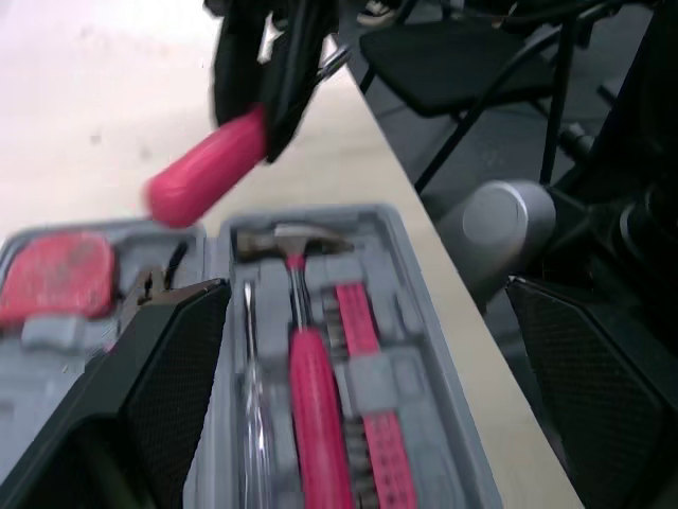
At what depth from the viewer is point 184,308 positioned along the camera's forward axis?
7.6 cm

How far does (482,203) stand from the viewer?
408 mm

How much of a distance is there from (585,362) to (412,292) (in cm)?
18.0

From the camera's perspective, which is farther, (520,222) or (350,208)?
(520,222)

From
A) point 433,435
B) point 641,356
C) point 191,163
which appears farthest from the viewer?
point 433,435

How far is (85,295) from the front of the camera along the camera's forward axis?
0.240m

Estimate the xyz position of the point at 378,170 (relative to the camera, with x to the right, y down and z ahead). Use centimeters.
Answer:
(3.2, -7.1, 34.9)

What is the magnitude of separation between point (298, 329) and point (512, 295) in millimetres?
146

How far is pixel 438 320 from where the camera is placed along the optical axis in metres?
0.239

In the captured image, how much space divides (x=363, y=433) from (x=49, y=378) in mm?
166

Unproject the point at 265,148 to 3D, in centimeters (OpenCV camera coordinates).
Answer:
(-3.3, -4.7, 18.4)

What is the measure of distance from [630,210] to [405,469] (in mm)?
274

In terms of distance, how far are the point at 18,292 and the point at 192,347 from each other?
22.7 cm

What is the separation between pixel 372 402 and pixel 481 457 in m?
0.056

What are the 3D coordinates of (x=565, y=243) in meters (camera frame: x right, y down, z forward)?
(0.201, -0.010, 0.368)

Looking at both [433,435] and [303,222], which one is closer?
[433,435]

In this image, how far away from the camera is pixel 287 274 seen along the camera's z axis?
25.5 centimetres

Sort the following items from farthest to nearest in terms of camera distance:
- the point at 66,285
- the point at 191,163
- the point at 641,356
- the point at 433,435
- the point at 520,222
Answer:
the point at 520,222 → the point at 66,285 → the point at 433,435 → the point at 191,163 → the point at 641,356

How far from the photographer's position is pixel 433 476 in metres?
0.190

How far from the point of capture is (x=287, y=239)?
0.272 metres

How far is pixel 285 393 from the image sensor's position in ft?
0.696

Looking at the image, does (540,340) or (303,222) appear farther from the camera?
(303,222)

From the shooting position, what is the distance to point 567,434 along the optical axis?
0.080m
